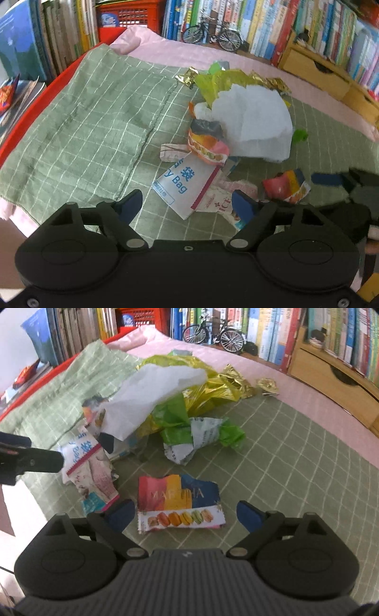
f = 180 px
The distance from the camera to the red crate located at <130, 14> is 15in.
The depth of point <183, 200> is 8in.
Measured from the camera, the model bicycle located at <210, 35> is 17in away.
